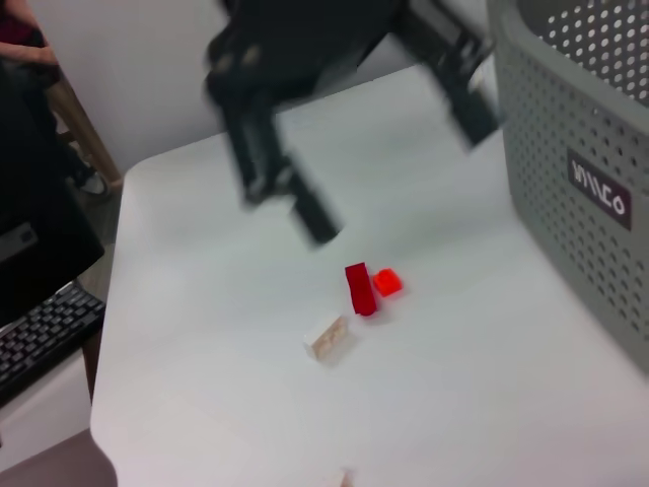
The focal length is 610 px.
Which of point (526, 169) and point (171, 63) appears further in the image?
point (171, 63)

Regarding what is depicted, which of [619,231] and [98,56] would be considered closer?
[619,231]

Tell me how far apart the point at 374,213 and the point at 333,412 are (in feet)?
0.64

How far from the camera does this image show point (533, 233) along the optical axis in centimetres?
41.5

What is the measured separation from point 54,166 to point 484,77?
488 mm

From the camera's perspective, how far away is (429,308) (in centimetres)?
40.9

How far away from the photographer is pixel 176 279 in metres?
0.52

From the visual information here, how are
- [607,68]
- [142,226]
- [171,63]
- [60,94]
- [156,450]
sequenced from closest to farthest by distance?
[156,450] < [607,68] < [142,226] < [171,63] < [60,94]

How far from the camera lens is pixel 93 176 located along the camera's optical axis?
2.60 metres

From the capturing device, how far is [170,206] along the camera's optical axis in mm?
615

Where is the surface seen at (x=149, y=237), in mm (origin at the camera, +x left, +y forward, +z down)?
(170, 580, -9)

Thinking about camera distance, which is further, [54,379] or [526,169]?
[54,379]

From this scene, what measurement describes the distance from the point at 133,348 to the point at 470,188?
291 millimetres

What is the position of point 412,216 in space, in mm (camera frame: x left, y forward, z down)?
(-65, 492, -25)

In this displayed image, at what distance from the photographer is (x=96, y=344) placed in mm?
820

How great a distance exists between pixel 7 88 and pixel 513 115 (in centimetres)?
52.6

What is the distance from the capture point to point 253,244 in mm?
525

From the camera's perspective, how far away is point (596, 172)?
11.29 inches

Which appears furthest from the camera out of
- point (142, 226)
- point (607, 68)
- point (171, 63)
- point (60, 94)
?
point (60, 94)

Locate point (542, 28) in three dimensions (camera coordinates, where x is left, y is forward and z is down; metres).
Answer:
(-0.144, 0.423, -0.149)

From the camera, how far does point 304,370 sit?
1.305 ft

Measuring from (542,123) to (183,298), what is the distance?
30.2 centimetres

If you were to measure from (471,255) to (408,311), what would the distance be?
6.6 centimetres
